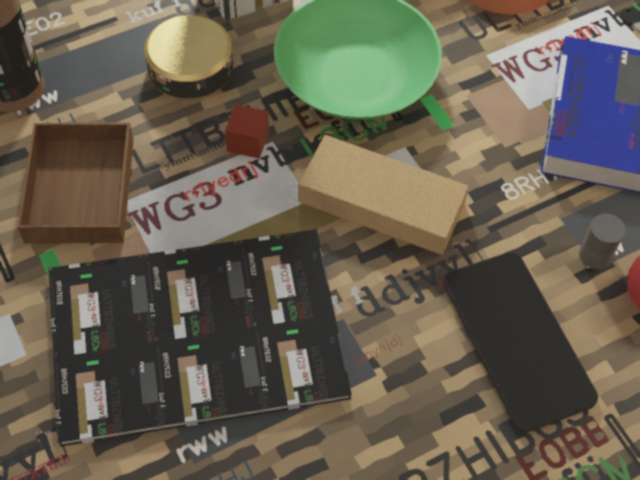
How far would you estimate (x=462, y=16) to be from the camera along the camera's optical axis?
43.06 inches

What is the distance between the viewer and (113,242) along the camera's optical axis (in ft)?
3.089

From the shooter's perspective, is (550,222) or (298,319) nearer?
(298,319)

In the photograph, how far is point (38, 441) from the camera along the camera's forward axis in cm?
84.4

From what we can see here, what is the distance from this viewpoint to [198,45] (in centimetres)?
102.0

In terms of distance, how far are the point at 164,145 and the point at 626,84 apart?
44.8 centimetres

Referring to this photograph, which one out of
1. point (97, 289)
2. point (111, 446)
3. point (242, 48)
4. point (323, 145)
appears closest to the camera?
point (111, 446)

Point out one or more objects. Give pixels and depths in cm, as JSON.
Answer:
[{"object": "box", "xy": [383, 194], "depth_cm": 93.9}, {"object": "can", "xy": [189, 57], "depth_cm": 101.2}]

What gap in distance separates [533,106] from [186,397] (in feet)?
1.470

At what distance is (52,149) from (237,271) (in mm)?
226

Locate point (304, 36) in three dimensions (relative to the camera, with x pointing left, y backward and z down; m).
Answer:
(0.016, -1.052, -0.204)

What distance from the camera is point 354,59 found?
1.055 metres

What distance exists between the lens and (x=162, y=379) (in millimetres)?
863

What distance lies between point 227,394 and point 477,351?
0.213m

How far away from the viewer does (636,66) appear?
3.360 ft

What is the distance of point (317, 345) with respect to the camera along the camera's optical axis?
2.892ft

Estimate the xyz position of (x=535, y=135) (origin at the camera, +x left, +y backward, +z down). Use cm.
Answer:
(-20.8, -101.4, -10.1)

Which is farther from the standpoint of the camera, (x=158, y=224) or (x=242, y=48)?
(x=242, y=48)
